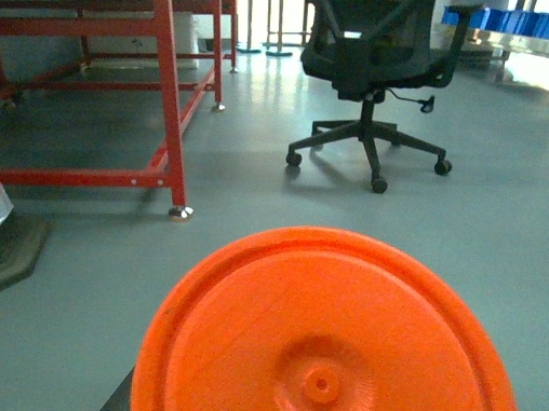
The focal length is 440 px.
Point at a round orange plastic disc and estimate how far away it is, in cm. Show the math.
Position in the image: (312, 365)
Opposite edges: (137, 361), (500, 361)
Size in the image = 500 − 137 = 363 px
Real size ≈ 5.3 cm
Depth = focal length × real size / size in the image = 440 × 5.3 / 363 = 6.4 cm
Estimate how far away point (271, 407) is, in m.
0.064
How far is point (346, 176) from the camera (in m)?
1.733
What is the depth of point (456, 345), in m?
0.064
